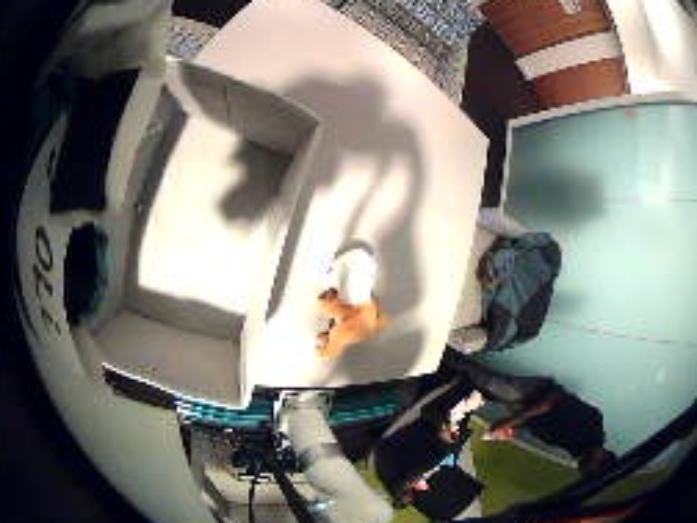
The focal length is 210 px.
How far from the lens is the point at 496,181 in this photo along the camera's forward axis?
187.4 cm

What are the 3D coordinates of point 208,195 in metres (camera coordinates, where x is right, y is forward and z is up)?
(-0.216, 0.276, 0.090)

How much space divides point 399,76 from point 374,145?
21.8 cm

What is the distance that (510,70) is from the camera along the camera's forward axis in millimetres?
1937

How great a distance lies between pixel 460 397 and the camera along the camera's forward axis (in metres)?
1.03

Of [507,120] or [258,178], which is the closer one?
[258,178]

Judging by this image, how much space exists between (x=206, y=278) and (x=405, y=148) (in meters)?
0.46

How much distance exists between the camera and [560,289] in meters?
1.26

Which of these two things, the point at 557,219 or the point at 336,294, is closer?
the point at 336,294

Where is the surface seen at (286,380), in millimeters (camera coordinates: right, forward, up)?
(-130, 392, -240)

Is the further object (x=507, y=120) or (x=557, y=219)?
(x=507, y=120)

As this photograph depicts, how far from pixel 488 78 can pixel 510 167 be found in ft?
4.56

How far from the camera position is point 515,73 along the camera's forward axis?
79.67 inches

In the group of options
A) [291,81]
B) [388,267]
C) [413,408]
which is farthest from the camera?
[413,408]

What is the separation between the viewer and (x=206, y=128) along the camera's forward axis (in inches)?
9.82

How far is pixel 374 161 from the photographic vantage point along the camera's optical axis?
0.39 metres

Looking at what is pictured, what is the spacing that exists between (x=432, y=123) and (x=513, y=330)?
133.7cm

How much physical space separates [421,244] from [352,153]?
26.5 centimetres

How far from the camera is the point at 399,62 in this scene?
1.171 ft

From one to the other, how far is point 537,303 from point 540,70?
4.69 metres

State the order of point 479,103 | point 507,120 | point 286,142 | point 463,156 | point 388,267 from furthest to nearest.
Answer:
point 507,120 > point 479,103 > point 463,156 > point 388,267 > point 286,142

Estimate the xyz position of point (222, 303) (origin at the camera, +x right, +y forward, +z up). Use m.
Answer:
(-0.201, 0.312, -0.071)

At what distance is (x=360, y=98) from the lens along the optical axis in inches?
13.61
